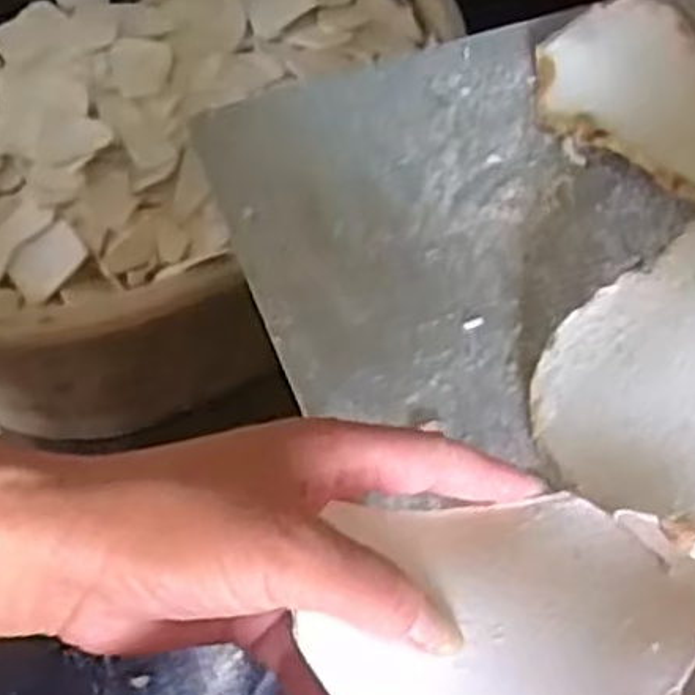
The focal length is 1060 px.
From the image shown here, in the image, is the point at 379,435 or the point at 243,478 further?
the point at 379,435

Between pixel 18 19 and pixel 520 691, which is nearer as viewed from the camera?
pixel 520 691

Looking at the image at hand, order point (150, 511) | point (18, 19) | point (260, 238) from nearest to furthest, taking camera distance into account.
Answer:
point (150, 511), point (260, 238), point (18, 19)

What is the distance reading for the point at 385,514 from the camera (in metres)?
0.321

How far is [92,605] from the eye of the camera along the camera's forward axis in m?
0.275

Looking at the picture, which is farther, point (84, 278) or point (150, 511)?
point (84, 278)

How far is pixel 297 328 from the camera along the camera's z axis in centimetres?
45.6

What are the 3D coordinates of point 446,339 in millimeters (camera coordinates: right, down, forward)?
(42, -3, 446)

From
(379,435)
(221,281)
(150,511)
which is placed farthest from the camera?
(221,281)

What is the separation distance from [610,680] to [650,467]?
0.333ft

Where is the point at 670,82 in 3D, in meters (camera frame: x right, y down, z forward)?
(0.156, -0.128, 0.510)

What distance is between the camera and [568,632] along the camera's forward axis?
30.8cm

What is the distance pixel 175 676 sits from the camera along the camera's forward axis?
44.6 centimetres

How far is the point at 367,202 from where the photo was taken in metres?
0.484

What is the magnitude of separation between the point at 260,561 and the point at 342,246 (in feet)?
0.757

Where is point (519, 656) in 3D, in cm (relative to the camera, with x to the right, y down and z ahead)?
(5.0, 8.9, 30.2)

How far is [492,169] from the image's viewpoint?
19.41 inches

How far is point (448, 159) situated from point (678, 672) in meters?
0.274

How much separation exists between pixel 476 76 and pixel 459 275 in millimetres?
116

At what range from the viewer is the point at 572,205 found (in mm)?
483

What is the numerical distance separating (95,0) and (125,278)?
28.2cm

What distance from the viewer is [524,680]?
0.975ft

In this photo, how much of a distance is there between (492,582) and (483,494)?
30 mm
